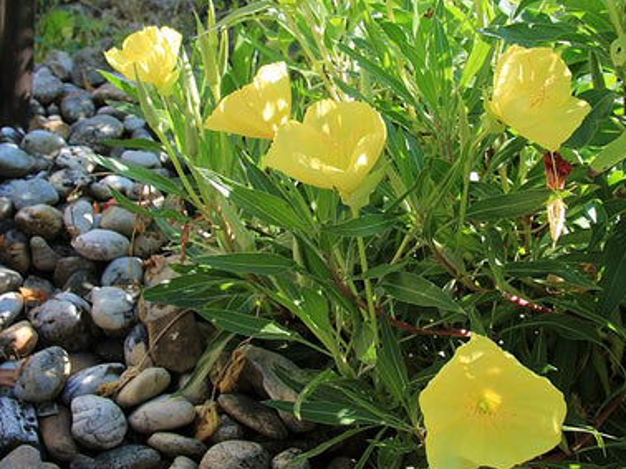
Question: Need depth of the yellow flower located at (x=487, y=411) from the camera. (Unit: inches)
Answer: 30.9 inches

